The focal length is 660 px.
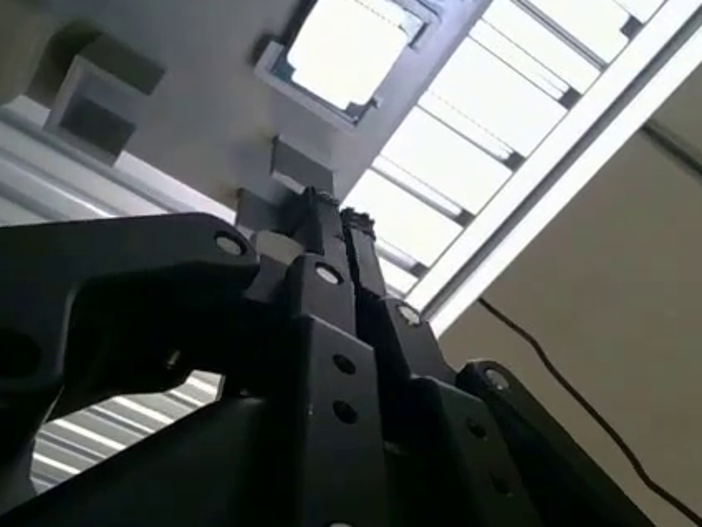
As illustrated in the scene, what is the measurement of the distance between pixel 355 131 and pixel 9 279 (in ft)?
0.830

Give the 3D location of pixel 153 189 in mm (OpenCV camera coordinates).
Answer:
(-104, -39, 336)

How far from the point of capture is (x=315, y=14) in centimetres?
27.4

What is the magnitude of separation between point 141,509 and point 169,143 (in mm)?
273

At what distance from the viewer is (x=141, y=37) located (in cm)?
28.7

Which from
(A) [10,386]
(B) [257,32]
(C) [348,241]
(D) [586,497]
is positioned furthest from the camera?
(B) [257,32]

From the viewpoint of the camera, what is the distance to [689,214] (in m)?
1.318

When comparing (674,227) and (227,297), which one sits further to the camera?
(674,227)

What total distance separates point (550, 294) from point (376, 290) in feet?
4.366

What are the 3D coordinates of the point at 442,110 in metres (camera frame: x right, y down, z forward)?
(0.045, -0.075, 0.324)

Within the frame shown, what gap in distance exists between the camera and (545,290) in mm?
1397

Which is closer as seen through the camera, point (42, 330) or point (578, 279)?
point (42, 330)

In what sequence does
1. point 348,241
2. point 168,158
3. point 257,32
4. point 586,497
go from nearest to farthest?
1. point 586,497
2. point 348,241
3. point 257,32
4. point 168,158

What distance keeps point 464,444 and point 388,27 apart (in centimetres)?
22.7

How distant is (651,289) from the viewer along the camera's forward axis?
1.409 m

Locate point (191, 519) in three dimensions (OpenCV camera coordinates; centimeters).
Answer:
(-1.6, 2.6, 6.6)

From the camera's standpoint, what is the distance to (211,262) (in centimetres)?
10.2

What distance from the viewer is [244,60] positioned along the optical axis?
11.67 inches

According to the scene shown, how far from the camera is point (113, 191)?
1.094ft

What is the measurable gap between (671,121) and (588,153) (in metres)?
1.011

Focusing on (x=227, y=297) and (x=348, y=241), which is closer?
(x=227, y=297)

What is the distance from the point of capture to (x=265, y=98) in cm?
30.7

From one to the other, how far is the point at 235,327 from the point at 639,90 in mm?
284
